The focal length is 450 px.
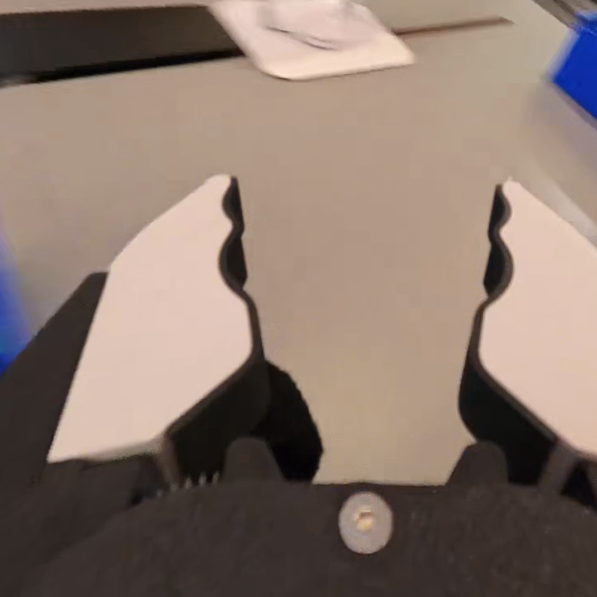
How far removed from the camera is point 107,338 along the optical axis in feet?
0.273

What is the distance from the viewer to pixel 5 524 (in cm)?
6.4

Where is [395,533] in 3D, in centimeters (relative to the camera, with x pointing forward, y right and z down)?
(5.4, 1.2, 2.5)

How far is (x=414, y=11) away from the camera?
64.0 centimetres

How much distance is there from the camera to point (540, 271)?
0.085m

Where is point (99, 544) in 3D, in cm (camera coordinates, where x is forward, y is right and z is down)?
(5.7, -1.9, 2.4)

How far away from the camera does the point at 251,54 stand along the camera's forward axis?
0.500 metres

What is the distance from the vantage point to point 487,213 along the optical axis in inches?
17.35

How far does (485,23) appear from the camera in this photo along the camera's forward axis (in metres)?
0.674

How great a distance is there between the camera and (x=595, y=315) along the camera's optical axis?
0.076 meters

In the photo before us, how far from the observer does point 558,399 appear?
6.6cm

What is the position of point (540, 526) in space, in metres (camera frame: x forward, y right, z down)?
(0.052, 0.027, 0.024)
